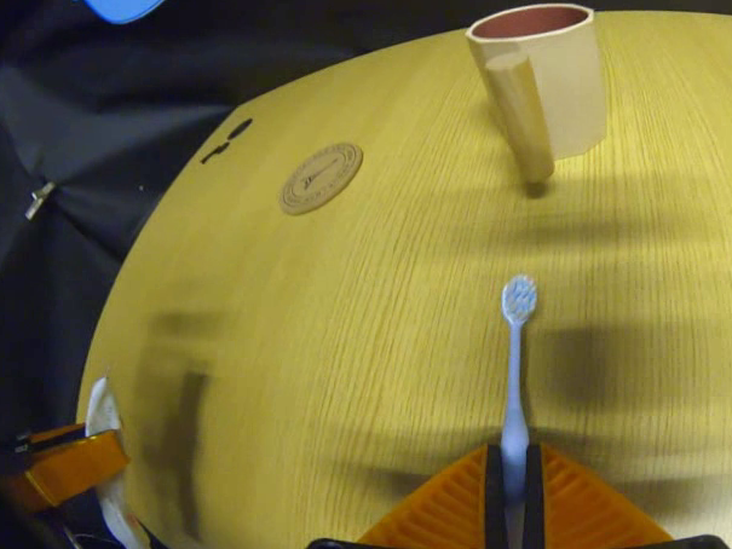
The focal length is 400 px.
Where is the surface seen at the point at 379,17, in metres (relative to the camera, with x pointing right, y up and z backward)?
(-0.023, 0.404, -0.443)

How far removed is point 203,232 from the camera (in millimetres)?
434

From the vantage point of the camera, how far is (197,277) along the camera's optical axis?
382mm

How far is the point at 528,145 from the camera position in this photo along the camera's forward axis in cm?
17.1

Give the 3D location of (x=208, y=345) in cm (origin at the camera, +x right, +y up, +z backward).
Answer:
(-13.9, -6.4, -31.0)

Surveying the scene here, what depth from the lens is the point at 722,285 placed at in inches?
4.77

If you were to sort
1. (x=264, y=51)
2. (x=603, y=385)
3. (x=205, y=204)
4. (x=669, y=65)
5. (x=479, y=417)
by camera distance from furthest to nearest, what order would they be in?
(x=264, y=51) → (x=205, y=204) → (x=669, y=65) → (x=479, y=417) → (x=603, y=385)

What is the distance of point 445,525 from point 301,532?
5.73 inches

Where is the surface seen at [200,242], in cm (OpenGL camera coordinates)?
(-19.7, 4.1, -42.4)

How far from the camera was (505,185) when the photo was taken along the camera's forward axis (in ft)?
0.746

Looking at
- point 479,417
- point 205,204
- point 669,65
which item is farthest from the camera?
point 205,204

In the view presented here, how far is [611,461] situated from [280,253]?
278 millimetres

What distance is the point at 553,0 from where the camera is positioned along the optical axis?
1.095ft

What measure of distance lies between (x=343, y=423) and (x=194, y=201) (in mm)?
451

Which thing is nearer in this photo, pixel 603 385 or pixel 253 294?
pixel 603 385

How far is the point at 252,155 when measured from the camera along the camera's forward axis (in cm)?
48.9

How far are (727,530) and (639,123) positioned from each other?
0.277 meters

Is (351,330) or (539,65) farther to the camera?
(351,330)

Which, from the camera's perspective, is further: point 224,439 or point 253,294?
point 253,294

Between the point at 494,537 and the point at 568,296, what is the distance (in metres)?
0.133

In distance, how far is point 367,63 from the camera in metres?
0.498

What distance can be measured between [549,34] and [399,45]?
42.7 cm

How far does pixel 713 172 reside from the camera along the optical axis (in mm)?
149
